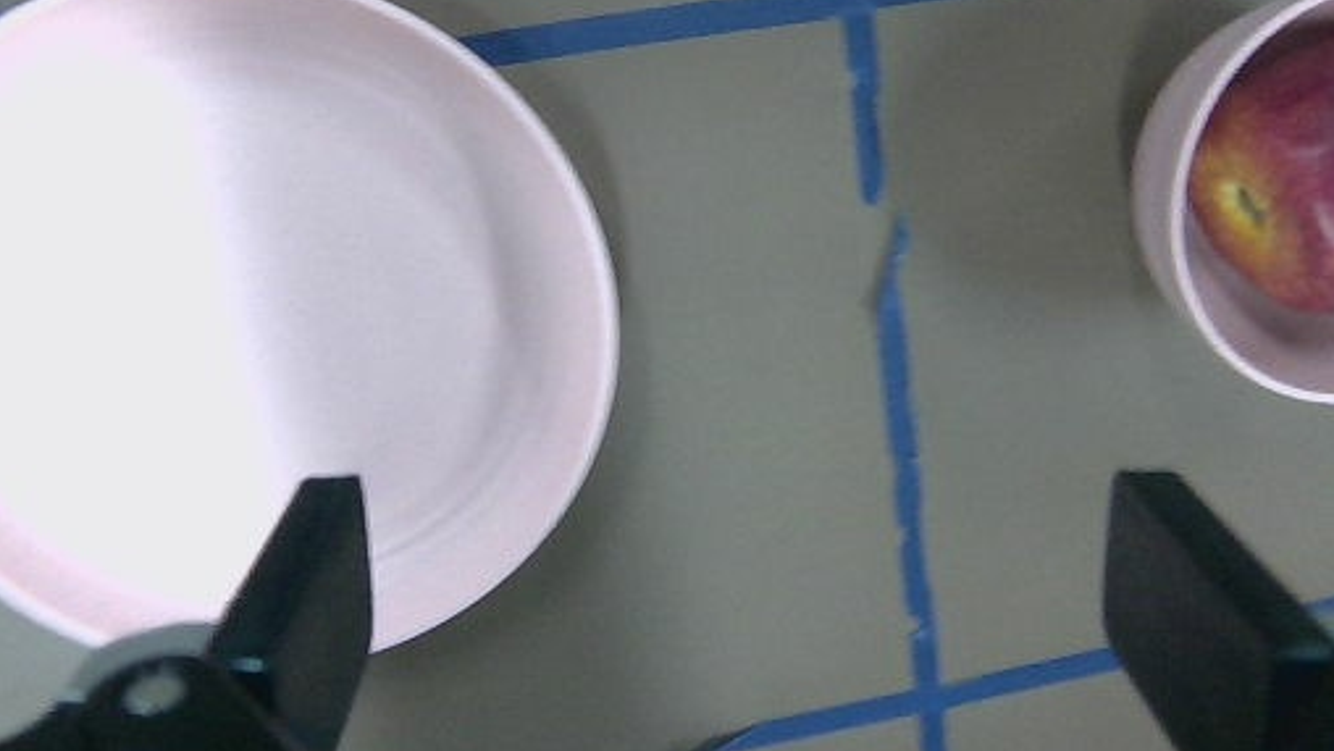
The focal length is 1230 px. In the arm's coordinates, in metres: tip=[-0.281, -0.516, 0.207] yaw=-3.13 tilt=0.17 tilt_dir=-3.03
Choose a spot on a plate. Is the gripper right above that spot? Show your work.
Plate: at (208, 237)
Going straight down, the gripper lands at: (591, 231)
Offset right in the picture: about -0.103 m
Offset up in the picture: about -0.002 m
Picture right, in the arm's axes = (cos(yaw), sin(yaw)) = (cos(-3.13), sin(-3.13)) = (-1.000, -0.012)
Picture up, in the arm's axes = (-sin(yaw), cos(yaw)) = (0.012, -1.000)
Move = offset right * picture right + offset up * picture up = -0.103 * (-1.000, -0.012) + (-0.002) * (0.012, -1.000) = (0.103, 0.003) m
New position = tip + move = (-0.281, -0.516) + (0.103, 0.003) = (-0.178, -0.513) m
Length of the move = sqrt(0.103^2 + 0.003^2) = 0.103 m
Lined up (within 0.02 m)? 0.103 >= 0.02, so no
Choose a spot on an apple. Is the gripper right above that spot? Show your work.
Apple: at (1327, 166)
Going straight down, the gripper lands at: (591, 231)
Offset right in the picture: about 0.193 m
Offset up in the picture: about 0.016 m
Picture right, in the arm's axes = (cos(yaw), sin(yaw)) = (cos(-3.13), sin(-3.13)) = (-1.000, -0.012)
Picture up, in the arm's axes = (-sin(yaw), cos(yaw)) = (0.012, -1.000)
Move = offset right * picture right + offset up * picture up = 0.193 * (-1.000, -0.012) + 0.016 * (0.012, -1.000) = (-0.193, -0.018) m
New position = tip + move = (-0.281, -0.516) + (-0.193, -0.018) = (-0.474, -0.534) m
Length of the move = sqrt((-0.193)^2 + (-0.018)^2) = 0.194 m
Lined up (within 0.02 m)? 0.194 >= 0.02, so no
